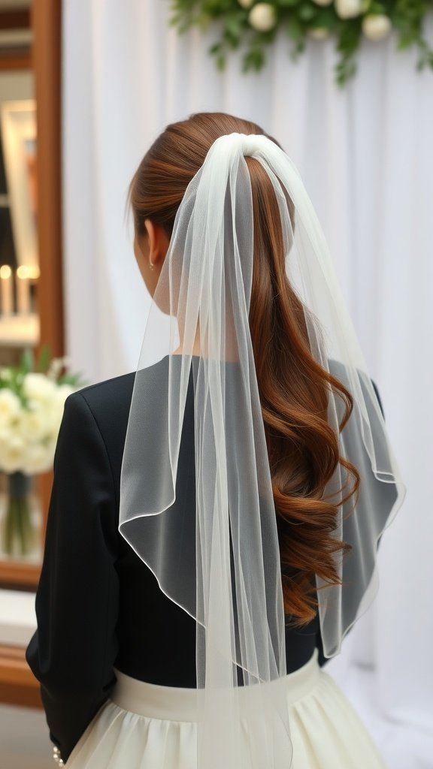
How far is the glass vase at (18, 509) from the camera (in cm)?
164.6
